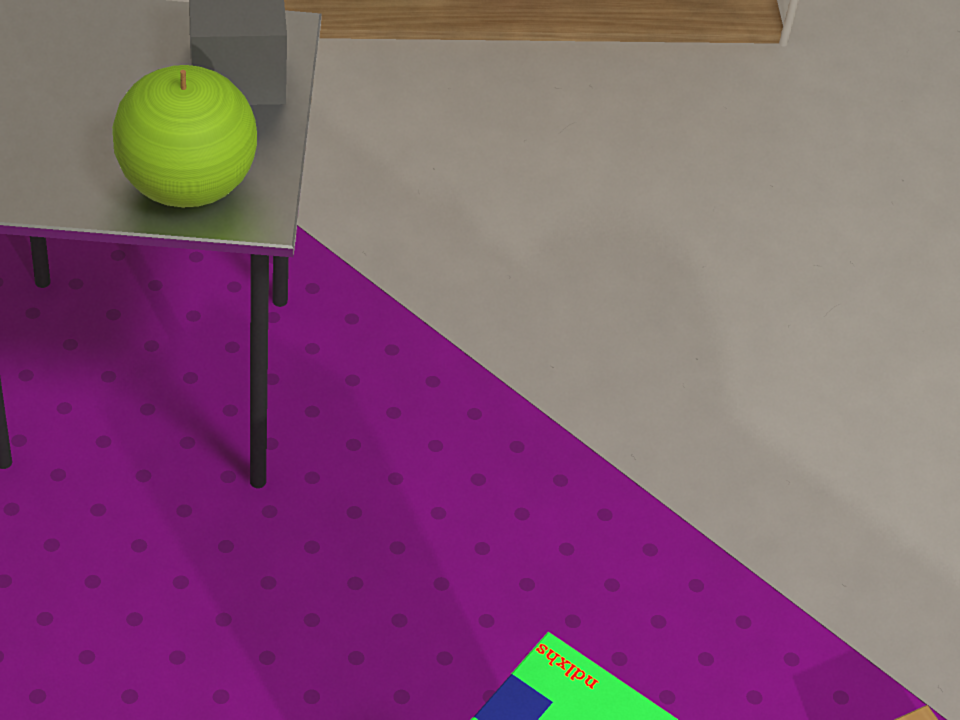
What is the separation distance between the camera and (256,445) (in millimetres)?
1138

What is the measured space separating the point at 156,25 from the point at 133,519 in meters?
0.261

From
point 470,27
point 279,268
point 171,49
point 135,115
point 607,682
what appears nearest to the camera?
point 607,682

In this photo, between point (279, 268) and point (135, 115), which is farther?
point (279, 268)

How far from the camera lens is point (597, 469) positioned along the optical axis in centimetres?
119.5

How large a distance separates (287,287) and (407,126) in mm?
1088

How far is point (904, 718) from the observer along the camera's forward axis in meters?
1.058

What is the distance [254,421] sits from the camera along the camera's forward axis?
1122 mm

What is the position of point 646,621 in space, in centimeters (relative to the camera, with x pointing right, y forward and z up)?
(8.7, 113.5, -13.7)

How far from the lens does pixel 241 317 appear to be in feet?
4.075

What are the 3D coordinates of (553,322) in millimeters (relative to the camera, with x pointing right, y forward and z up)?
(73, 2152, 37)

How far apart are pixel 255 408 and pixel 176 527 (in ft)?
0.280

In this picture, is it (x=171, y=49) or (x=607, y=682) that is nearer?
(x=607, y=682)

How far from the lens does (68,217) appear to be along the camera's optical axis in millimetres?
999

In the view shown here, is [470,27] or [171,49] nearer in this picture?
[171,49]

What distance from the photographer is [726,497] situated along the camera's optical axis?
2.033 metres

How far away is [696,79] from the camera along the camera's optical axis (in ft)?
7.850

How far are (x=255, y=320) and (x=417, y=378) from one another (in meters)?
0.184

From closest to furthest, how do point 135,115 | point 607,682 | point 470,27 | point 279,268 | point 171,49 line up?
point 607,682, point 135,115, point 171,49, point 279,268, point 470,27

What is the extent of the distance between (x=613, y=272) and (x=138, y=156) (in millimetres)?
1264

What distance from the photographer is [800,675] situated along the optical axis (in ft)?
3.680

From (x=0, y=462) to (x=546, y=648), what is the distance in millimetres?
391

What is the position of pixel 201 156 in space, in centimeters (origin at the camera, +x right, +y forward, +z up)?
(-12.5, 96.8, 9.1)
